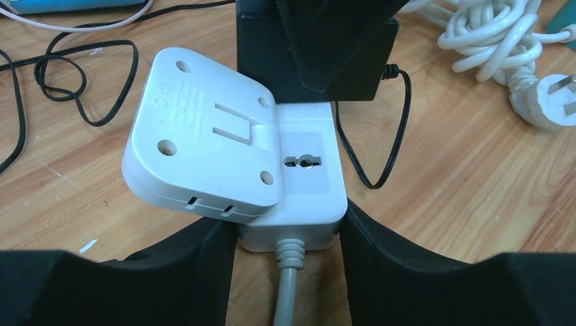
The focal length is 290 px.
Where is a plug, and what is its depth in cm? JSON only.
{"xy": [543, 101], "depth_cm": 17.9}
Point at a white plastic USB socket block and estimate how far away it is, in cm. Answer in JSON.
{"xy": [231, 159], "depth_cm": 10.2}
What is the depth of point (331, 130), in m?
0.142
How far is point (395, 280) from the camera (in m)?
0.072
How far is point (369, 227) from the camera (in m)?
0.105
